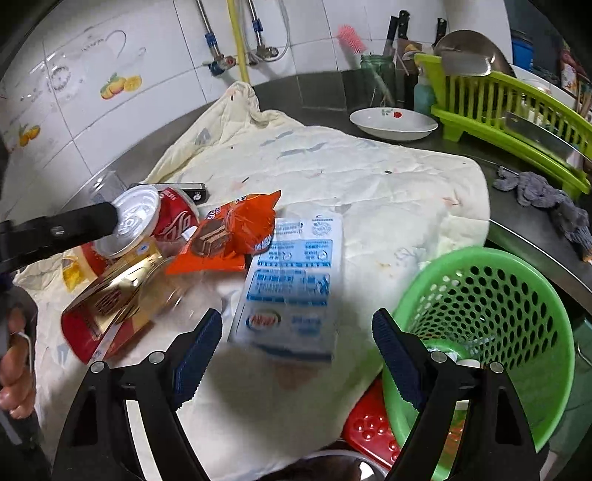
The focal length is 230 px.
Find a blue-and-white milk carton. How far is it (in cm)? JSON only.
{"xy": [296, 281], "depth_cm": 14.6}
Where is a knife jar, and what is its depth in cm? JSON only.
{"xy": [380, 74], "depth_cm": 45.5}
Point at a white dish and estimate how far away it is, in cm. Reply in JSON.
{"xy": [392, 124], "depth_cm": 42.0}
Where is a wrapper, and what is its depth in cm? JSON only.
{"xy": [233, 233], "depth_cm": 15.4}
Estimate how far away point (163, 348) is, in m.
0.172
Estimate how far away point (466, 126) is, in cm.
28.7
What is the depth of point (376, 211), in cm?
22.4
